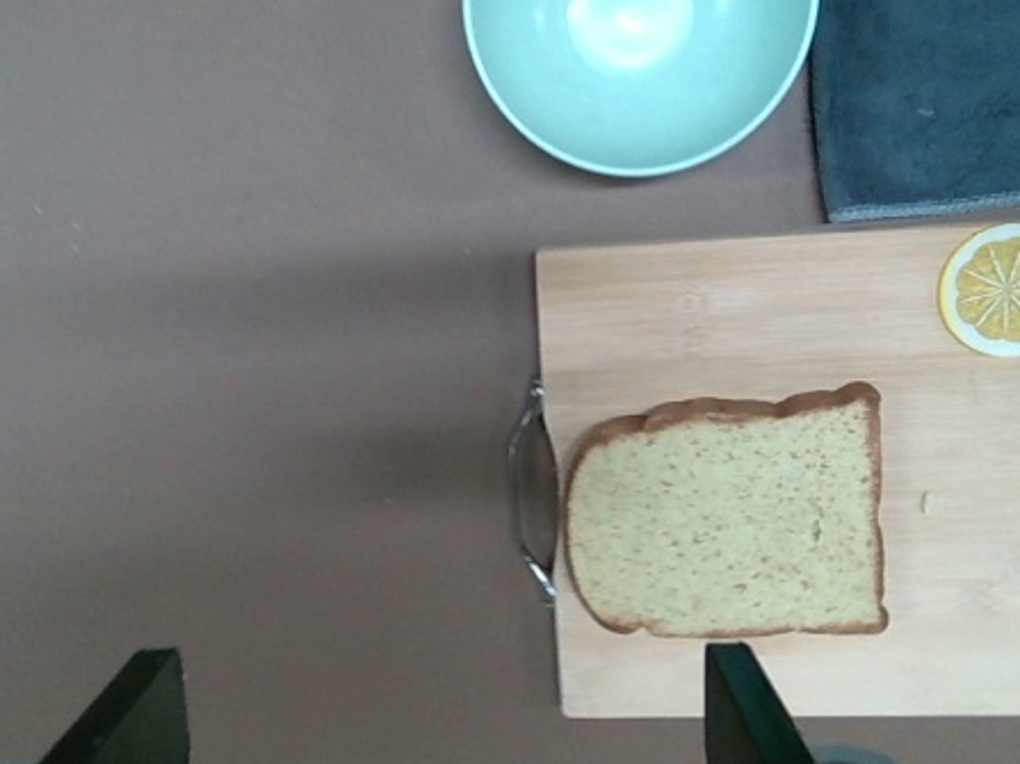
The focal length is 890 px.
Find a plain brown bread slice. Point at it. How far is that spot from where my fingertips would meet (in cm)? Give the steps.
Where the fingertips would meet: at (446, 657), depth ~ 16.4 cm
Plain brown bread slice: at (719, 516), depth ~ 40.0 cm
Ahead = object depth - fingertip depth = 40.0 - 16.4 = 23.6 cm
Right of the fingertips ~ 10.8 cm
Down from the fingertips ~ 2.2 cm
Total distance = sqrt(ahead**2 + right**2 + down**2) = sqrt(23.6**2 + 10.8**2 + 2.2**2) = 26.0 cm
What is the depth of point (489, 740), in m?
0.46
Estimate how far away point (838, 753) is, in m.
0.44
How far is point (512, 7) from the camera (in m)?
0.36
